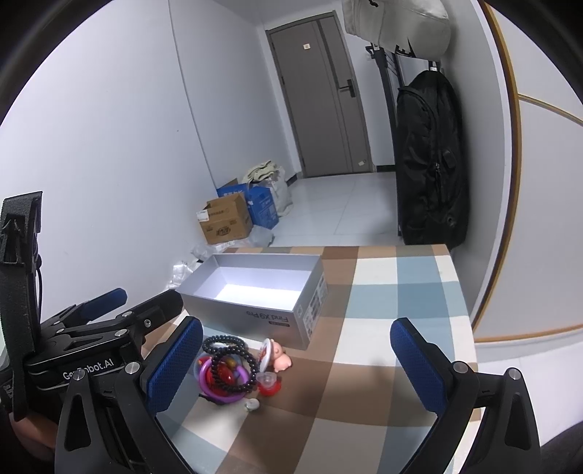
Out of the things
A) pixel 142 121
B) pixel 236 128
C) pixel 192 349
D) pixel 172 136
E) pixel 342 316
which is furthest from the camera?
pixel 236 128

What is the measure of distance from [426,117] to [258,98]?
2024mm

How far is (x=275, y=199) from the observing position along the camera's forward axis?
1592mm

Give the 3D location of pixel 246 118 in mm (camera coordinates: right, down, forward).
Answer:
(-438, -1160, 1654)

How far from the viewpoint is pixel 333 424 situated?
0.15 m

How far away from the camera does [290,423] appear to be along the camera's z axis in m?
0.16

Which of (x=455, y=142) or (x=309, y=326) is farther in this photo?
(x=455, y=142)

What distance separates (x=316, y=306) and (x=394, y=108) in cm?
92.4

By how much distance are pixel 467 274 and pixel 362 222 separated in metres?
0.97

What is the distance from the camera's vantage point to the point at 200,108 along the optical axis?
1.17m

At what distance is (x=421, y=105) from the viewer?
0.32 meters

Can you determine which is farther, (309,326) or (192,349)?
(309,326)

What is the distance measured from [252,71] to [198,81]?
864mm

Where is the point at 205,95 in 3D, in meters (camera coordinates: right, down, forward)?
(-0.642, -1.095, 1.182)

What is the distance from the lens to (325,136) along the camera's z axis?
88.70 inches

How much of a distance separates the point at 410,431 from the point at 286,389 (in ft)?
0.41

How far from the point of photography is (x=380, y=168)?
2250mm

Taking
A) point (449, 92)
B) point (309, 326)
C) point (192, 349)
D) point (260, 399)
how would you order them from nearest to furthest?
1. point (192, 349)
2. point (260, 399)
3. point (309, 326)
4. point (449, 92)

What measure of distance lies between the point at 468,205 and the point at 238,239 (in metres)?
1.10

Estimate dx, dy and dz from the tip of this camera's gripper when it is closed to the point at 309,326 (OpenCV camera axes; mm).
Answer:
(12, 42, 106)

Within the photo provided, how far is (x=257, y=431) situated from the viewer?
0.15m

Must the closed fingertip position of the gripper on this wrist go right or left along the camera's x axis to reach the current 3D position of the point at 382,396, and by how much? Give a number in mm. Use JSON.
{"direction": "right", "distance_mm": 74}

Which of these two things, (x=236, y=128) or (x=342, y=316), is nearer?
(x=342, y=316)

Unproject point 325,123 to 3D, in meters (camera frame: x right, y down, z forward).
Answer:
(0.310, -1.429, 2.160)

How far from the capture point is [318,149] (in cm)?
236.9

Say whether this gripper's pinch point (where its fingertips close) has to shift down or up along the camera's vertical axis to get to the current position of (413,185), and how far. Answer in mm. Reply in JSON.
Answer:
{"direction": "up", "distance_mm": 185}

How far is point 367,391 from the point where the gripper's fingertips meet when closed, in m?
0.12
